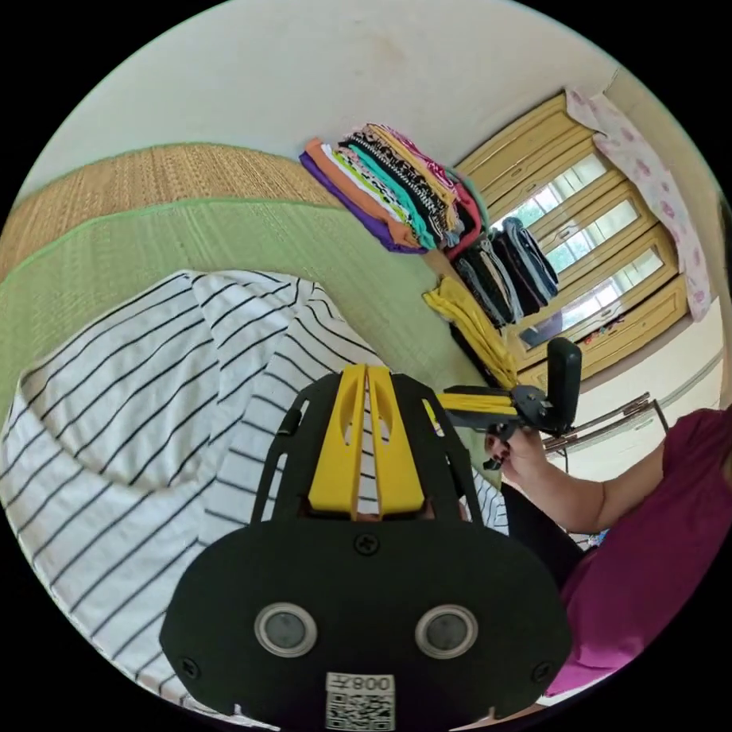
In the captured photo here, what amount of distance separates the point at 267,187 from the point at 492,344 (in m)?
0.779

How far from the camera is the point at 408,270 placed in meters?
0.669

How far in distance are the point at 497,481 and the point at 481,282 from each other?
1066mm

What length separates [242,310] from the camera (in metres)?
0.241

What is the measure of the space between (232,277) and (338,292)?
187 millimetres

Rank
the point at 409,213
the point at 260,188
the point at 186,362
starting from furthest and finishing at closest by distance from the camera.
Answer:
the point at 409,213, the point at 260,188, the point at 186,362

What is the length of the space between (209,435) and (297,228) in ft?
1.367

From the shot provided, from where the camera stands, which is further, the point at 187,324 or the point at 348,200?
the point at 348,200

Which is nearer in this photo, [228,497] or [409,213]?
[228,497]

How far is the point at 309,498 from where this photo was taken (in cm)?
6.1

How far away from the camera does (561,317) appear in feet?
4.709

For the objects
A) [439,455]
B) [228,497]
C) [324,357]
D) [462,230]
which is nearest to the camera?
[439,455]

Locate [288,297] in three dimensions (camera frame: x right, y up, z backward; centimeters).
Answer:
(-10.7, 9.5, -29.1)

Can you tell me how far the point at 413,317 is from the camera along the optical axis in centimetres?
53.2

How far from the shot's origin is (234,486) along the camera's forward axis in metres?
0.155

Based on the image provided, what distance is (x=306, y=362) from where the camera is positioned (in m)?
0.266

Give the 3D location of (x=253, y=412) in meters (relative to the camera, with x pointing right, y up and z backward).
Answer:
(-0.110, -0.045, -0.199)

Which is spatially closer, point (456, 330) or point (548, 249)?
point (456, 330)

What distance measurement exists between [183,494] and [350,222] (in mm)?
698

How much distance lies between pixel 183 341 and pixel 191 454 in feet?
0.372

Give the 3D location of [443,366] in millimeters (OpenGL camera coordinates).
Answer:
(186, 1, -517)

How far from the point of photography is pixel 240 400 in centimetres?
19.9

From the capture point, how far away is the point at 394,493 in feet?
0.206
